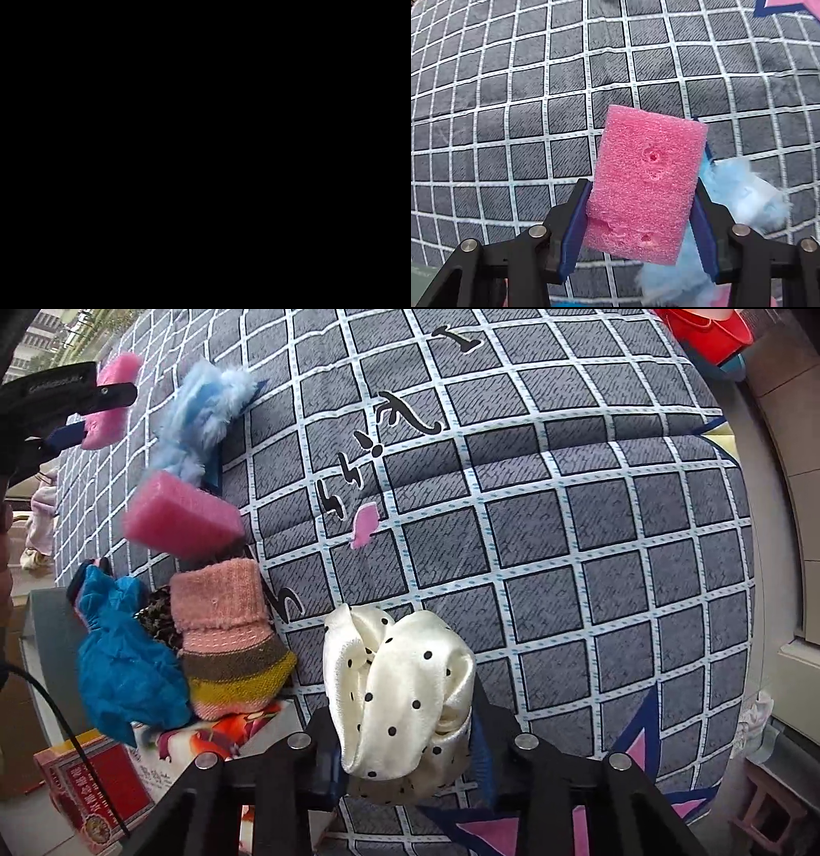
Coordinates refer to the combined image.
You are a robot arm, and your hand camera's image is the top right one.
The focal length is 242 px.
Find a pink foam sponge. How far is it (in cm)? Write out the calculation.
Position in the image: (645, 186)
Edge pixels: (594, 176), (693, 196)
Apparent size = √((693 − 594)² + (196 − 176)²) = 101 px
Real size ≈ 4.5 cm
Depth = focal length × real size / apparent size = 242 × 4.5 / 101 = 10.8 cm
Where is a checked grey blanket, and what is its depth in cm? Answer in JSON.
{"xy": [565, 75], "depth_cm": 26.3}
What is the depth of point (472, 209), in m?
0.23
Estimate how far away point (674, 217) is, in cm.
10.0
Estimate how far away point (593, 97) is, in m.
0.25
